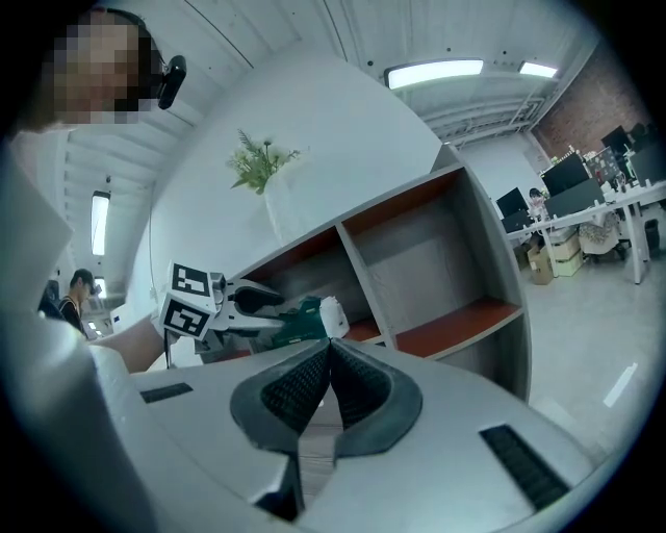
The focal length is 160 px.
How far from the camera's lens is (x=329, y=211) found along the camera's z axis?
417 millimetres

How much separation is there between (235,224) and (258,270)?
32.0 centimetres

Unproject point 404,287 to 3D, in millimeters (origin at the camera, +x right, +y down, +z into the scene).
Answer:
(169, 60, 358)

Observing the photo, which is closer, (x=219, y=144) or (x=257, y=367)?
(x=257, y=367)

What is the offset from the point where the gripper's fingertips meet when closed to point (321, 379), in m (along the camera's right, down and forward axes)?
(-0.002, 0.025, -0.016)

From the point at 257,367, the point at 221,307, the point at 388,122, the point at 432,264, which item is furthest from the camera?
the point at 388,122

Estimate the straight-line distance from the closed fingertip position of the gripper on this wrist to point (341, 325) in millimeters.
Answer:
219

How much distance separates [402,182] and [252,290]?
16.78 inches

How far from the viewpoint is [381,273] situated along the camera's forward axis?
0.38m

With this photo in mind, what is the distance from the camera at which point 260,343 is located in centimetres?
34.7

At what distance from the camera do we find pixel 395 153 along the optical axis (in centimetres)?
36.5

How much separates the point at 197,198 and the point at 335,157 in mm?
777

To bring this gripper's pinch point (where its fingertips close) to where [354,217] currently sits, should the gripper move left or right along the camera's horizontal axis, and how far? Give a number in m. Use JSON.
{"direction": "right", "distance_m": 0.043}

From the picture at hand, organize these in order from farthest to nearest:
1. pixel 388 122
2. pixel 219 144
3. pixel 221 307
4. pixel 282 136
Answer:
pixel 219 144 > pixel 282 136 > pixel 388 122 > pixel 221 307

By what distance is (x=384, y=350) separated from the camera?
0.279 ft

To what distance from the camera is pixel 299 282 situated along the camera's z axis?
442mm

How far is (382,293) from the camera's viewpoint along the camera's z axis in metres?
0.37

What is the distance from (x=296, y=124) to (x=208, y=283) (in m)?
0.62

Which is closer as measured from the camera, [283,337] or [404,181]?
[283,337]

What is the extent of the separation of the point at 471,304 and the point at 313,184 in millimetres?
527

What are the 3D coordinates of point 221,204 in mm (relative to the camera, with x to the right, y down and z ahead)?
(-487, -252, 571)

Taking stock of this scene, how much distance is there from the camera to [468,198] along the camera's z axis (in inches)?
9.29

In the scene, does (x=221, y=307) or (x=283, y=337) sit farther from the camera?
(x=283, y=337)

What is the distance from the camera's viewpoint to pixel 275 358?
0.246 ft

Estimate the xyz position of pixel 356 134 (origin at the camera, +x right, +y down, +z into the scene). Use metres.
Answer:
(0.068, -0.390, 0.399)

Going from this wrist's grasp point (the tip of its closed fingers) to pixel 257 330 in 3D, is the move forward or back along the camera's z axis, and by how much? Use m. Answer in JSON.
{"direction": "forward", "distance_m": 0.116}

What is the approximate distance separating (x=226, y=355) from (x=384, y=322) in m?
0.61
